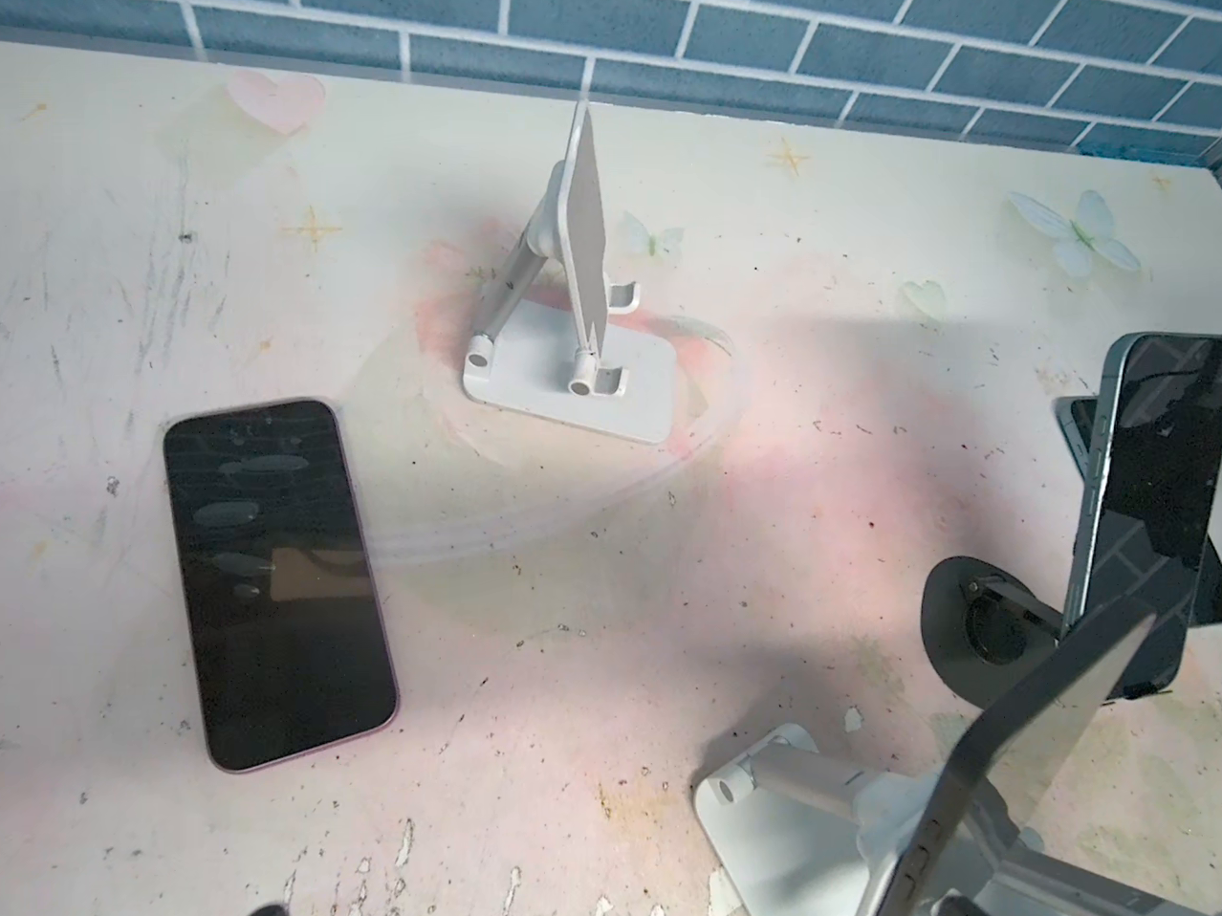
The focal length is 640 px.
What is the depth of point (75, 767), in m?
0.240
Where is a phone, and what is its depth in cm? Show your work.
Location: (291, 653)
Edges: (240, 409), (308, 750)
Size in the image = √((308 - 240)² + (750 - 409)²) = 348 px
Real size ≈ 14.7 cm
Distance from the camera = focal length · real size / size in the image = 640 · 14.7 / 348 = 27.0 cm
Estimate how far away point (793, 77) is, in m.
0.491
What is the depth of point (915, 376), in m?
0.418
